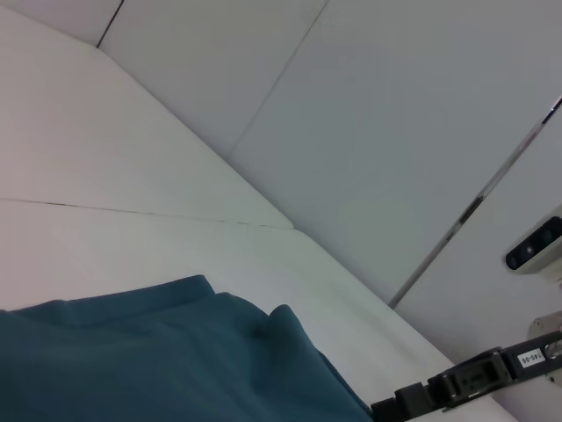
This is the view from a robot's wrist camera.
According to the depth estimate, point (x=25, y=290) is 331 mm from the camera.
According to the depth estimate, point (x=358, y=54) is 837 mm from the camera.
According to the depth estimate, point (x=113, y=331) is 343 mm from the camera.
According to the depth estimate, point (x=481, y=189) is 737 mm from the camera.
